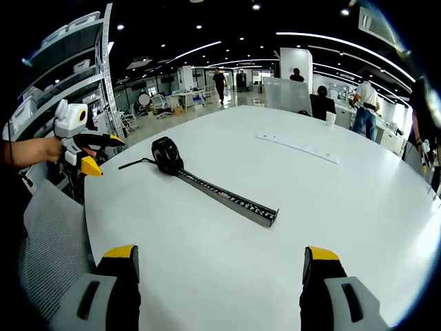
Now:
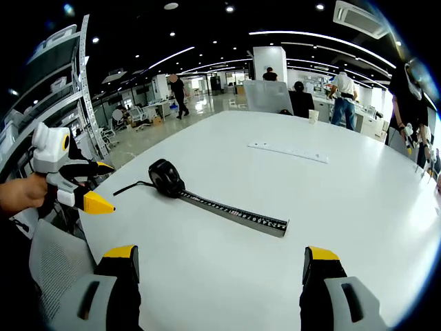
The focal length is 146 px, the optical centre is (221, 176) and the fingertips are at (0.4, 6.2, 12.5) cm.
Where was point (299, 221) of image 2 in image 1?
[291, 213]
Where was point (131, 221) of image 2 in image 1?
[127, 192]
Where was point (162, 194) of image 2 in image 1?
[161, 171]
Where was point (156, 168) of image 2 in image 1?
[158, 144]
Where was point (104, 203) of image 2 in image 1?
[93, 166]
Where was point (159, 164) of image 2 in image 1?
[161, 141]
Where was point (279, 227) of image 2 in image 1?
[267, 216]
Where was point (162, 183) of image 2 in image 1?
[161, 159]
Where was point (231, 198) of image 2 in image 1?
[225, 182]
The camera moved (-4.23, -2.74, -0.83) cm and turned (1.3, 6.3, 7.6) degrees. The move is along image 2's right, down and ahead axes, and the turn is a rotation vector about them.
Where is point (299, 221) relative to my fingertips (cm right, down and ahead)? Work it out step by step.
Match in image 1: (291, 213)
Lens distortion: too large to triangulate
Depth ~ 23.0 cm
Right of the camera ~ 14.1 cm
Down from the camera ~ 8.1 cm
Offset = (right, down, depth) - fingertips = (14.1, 8.1, 23.0) - (0.4, 6.2, 12.5) = (13.7, 1.9, 10.5) cm
Between the fingers? no
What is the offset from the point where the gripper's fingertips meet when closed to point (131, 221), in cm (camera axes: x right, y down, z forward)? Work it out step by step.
Match in image 1: (127, 192)
Lens distortion: large, but it has little effect on this depth
Corrected for the turn = (127, 192) rotated by (-1.3, -6.3, -7.6) degrees = (106, 211)
Parallax in x = 106 - 131 = -25 px
Pixels from centre = 106 - 221 = -115 px
Depth = (focal length * move right - pixels from centre * move ahead) / parallax = (146 * (-4.23) - (-115) * (-0.83)) / (-25) = (-617.58 - 95.45) / (-25) = -713.03 / (-25) = 28.5 cm
Right of the camera ~ -21.2 cm
Down from the camera ~ 10.4 cm
Offset = (right, down, depth) - fingertips = (-21.2, 10.4, 28.5) - (0.4, 6.2, 12.5) = (-21.6, 4.2, 16.0) cm
Between the fingers? no
